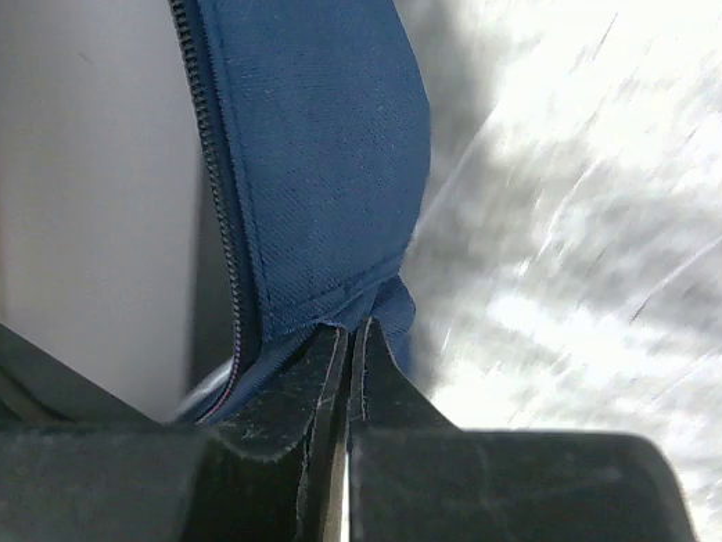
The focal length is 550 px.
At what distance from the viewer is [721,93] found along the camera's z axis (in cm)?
14.4

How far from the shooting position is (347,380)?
10.3 centimetres

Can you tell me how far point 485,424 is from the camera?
8.68 inches

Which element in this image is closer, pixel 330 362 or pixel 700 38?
pixel 330 362

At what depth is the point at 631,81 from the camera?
0.151 m

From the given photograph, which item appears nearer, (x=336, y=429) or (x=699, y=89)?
(x=336, y=429)

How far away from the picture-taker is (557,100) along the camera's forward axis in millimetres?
161

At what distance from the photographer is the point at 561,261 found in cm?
18.1

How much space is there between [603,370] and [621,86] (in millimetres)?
96

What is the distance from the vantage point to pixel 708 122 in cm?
14.8

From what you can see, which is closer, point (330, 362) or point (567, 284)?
point (330, 362)

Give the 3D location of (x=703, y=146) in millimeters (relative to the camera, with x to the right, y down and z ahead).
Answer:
(97, -35, 150)

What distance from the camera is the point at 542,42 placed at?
0.515 feet

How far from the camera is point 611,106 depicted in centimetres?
15.6

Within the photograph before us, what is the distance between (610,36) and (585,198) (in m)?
0.048

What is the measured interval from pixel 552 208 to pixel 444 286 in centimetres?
4.9

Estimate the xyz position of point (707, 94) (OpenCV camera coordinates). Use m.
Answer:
(0.095, -0.048, 0.145)

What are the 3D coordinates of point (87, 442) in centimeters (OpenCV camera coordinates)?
(-1.7, 1.1, 3.4)

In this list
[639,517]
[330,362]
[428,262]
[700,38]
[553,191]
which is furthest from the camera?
[428,262]

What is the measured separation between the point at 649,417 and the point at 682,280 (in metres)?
0.054

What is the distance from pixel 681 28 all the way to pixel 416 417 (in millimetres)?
131

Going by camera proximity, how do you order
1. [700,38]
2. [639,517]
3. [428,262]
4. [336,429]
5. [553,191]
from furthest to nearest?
[428,262]
[553,191]
[700,38]
[336,429]
[639,517]
